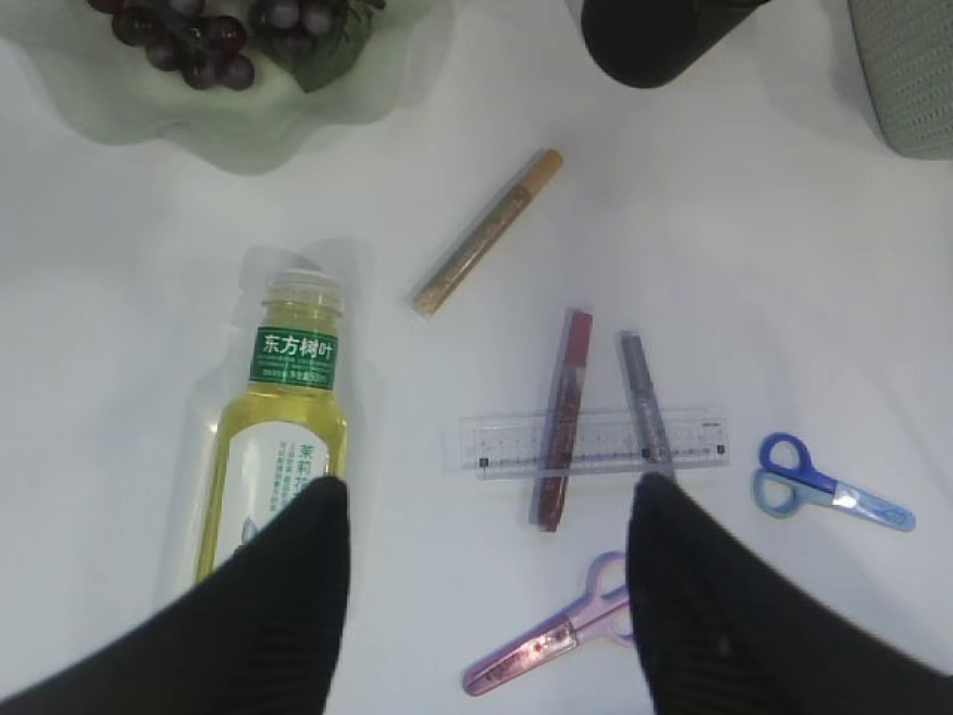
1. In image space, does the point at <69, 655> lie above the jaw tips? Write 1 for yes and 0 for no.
0
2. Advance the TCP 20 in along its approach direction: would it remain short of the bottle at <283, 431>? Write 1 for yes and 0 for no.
0
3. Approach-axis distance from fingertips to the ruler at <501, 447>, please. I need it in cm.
27.2 cm
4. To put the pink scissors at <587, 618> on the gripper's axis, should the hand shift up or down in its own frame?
down
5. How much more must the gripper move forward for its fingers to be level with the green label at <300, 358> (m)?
0.223 m
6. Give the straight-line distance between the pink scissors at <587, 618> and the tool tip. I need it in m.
0.338 m
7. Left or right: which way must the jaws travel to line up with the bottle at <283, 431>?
left
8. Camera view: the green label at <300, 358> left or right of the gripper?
left
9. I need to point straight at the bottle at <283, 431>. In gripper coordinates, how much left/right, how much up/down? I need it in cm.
left by 9.2 cm, down by 9.0 cm
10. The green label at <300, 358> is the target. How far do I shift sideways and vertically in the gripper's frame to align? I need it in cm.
left by 8.9 cm, down by 6.5 cm
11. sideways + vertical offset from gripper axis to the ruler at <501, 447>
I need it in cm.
right by 1.0 cm, down by 14.2 cm
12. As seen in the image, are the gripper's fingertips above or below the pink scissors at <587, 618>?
above
